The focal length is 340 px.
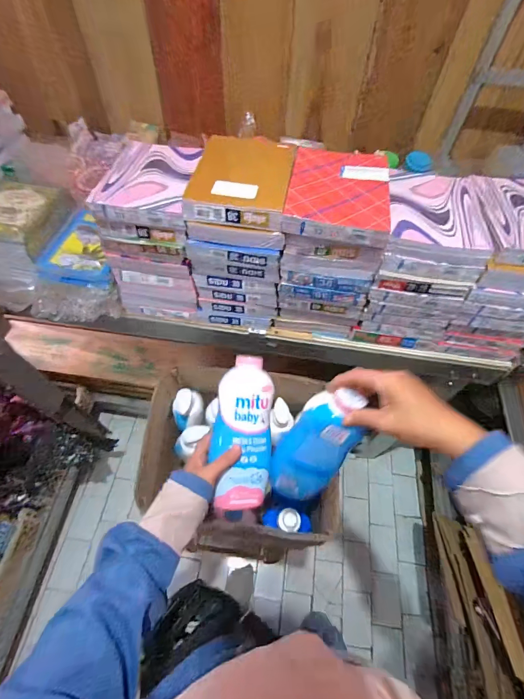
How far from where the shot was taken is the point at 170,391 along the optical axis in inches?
29.49

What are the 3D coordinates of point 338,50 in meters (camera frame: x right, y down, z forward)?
(0.196, -0.762, 0.873)

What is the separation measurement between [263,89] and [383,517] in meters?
1.452

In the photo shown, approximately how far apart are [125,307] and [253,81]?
0.744m

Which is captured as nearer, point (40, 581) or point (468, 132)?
point (468, 132)

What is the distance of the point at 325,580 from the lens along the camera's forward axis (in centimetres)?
118.0

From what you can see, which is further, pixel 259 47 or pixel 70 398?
pixel 70 398

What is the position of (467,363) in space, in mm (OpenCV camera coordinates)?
(438, 31, 731)

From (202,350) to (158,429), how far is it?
0.708 metres

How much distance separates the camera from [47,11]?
966 millimetres

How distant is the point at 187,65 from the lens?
0.970 metres

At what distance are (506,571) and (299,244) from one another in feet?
1.538

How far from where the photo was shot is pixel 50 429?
1053mm

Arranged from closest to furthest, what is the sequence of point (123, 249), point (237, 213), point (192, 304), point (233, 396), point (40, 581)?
point (233, 396) < point (237, 213) < point (123, 249) < point (192, 304) < point (40, 581)

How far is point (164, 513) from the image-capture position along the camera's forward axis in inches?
15.97

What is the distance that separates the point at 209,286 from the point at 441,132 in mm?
797

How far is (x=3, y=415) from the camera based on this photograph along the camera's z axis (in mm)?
1188

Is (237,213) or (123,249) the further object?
(123,249)

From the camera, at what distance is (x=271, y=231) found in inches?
21.25

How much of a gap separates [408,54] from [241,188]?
68.9 centimetres

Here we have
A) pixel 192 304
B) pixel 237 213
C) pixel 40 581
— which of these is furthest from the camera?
pixel 40 581

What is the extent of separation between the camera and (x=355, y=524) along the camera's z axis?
1261 millimetres

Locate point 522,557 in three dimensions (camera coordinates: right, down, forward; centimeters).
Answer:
(21.7, 17.4, 28.5)
